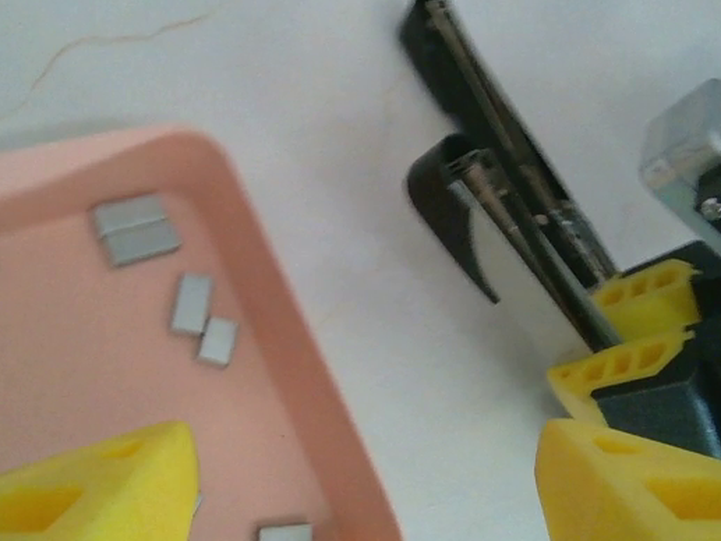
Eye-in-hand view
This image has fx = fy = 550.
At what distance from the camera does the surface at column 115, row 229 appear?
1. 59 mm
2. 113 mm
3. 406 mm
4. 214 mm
4.
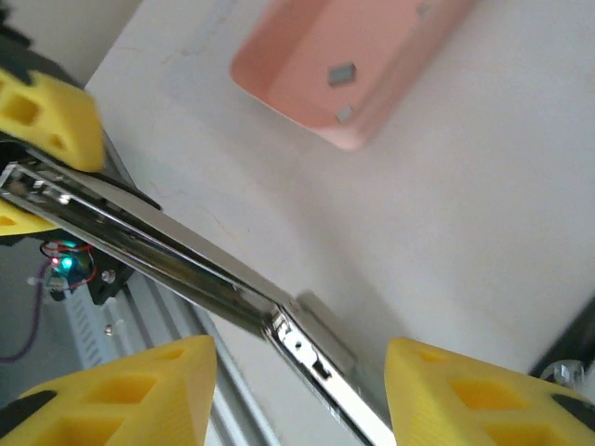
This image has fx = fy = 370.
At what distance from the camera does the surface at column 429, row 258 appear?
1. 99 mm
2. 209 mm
2.
